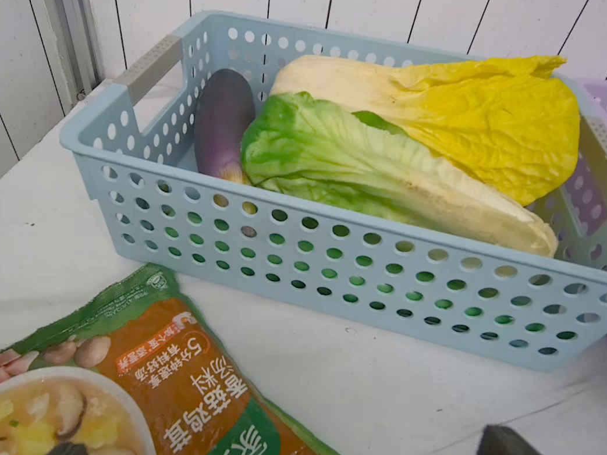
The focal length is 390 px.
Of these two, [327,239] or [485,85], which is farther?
[485,85]

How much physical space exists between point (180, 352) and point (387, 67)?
23.4 centimetres

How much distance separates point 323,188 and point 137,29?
1.078 feet

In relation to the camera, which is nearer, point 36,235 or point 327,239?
point 327,239

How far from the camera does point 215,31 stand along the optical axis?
331mm

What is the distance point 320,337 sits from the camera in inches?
8.57

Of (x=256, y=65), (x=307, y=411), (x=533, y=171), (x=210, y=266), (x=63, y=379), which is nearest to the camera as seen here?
(x=63, y=379)

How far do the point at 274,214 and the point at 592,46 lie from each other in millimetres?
365

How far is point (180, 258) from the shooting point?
0.215m

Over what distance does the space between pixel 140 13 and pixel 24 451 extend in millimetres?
396

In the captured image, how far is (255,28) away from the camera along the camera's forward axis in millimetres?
330

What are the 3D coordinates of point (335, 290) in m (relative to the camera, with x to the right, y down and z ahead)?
(0.016, 0.031, 0.210)

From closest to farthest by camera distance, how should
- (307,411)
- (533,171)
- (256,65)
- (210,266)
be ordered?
(307,411), (210,266), (533,171), (256,65)

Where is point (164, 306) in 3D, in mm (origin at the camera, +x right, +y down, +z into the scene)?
(-70, 38, 191)

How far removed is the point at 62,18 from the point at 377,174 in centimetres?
38.2

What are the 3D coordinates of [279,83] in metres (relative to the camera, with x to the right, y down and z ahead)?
(-0.019, -0.100, 0.293)

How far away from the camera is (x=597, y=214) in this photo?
0.237 metres

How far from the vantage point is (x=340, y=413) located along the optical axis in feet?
0.629

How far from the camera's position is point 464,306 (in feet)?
0.663

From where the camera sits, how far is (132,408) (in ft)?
0.515

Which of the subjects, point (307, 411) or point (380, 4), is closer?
point (307, 411)

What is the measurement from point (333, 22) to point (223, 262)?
27.5 centimetres

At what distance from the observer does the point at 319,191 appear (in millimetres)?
211
